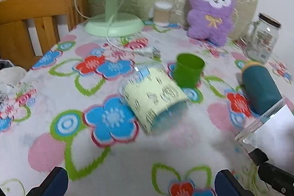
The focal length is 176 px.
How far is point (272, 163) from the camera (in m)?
0.14
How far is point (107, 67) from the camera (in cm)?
32.9
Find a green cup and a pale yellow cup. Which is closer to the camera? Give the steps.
Green cup: pixel (189, 70), depth ~ 27.2 cm
Pale yellow cup: pixel (156, 99), depth ~ 19.6 cm
Compare the depths: 19.6 < 27.2
Closer to the camera: pale yellow cup
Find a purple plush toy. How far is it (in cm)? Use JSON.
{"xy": [213, 7], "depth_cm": 37.4}
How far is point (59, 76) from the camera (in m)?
0.31
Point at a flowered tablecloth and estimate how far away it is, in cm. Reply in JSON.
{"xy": [110, 176], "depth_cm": 19.4}
